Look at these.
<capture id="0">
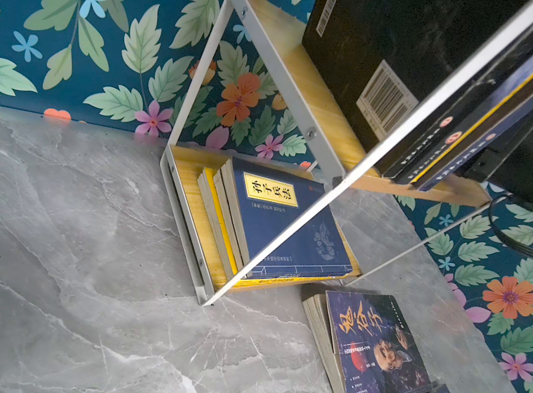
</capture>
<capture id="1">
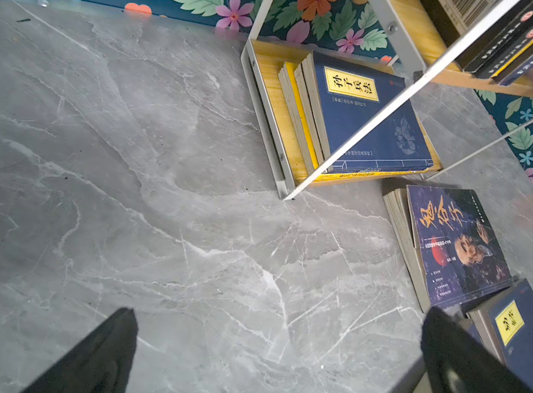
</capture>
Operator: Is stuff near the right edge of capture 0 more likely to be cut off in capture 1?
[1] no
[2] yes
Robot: [2]
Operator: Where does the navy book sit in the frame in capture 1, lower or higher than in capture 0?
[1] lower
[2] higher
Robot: [2]
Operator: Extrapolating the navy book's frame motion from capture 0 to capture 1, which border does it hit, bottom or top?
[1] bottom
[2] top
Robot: [2]
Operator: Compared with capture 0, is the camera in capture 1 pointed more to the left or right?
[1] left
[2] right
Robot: [1]
